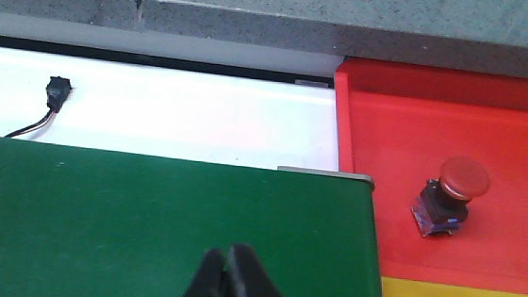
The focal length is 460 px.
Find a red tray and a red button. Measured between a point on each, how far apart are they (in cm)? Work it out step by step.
Red tray: at (407, 118), depth ≈ 51.1 cm
Red button: at (464, 177), depth ≈ 37.0 cm
Offset across the image ≈ 6.0 cm
Depth offset = 51.1 - 37.0 = 14.1 cm
Straight-line distance = √(offset across the image² + depth offset²) = √(6.0² + 14.1²) = 15.3 cm
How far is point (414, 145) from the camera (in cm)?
48.8
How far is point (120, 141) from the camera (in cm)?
46.9
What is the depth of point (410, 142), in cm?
49.1
